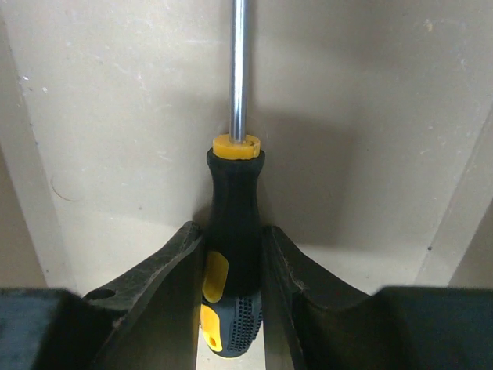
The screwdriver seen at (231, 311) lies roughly 1.4 in from the fingertips.
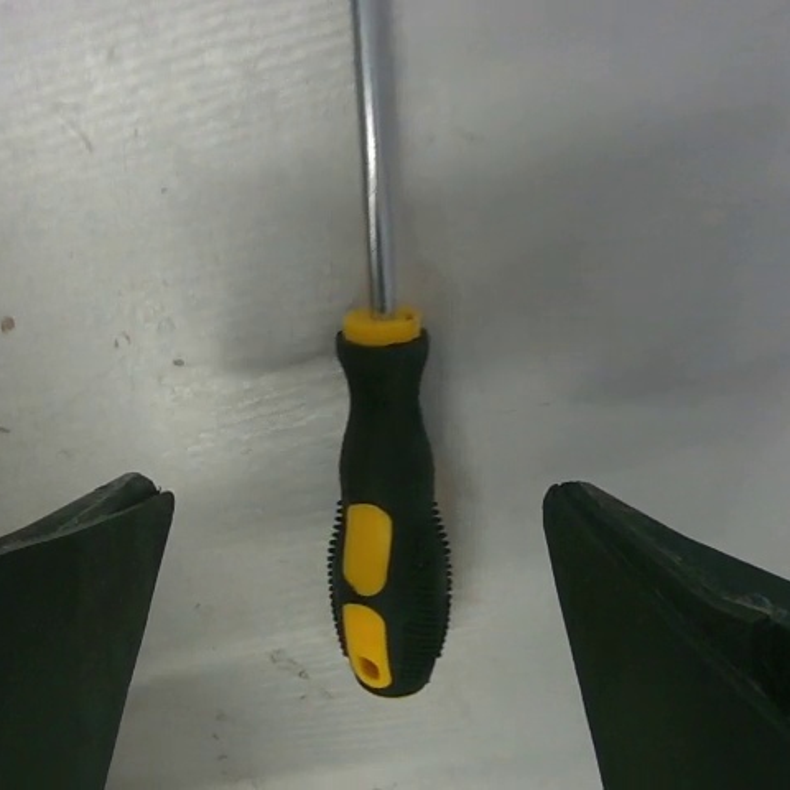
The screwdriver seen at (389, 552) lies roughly 0.9 in from the fingertips.
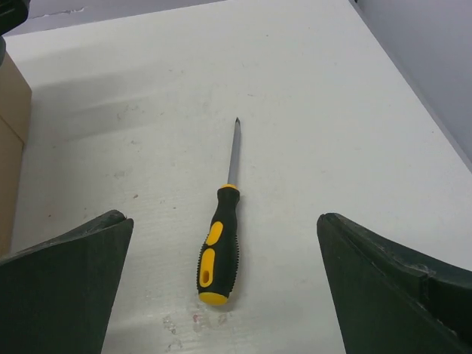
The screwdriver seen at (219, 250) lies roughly 3.8 in from the fingertips.
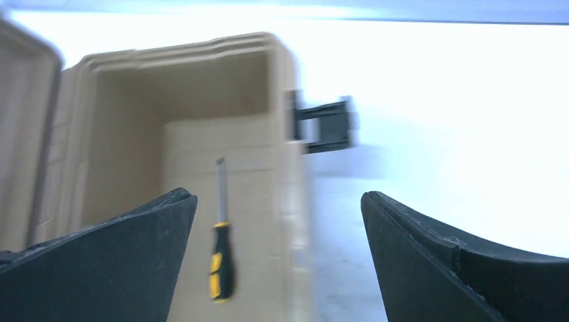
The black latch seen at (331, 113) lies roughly 6.9 in from the fingertips.
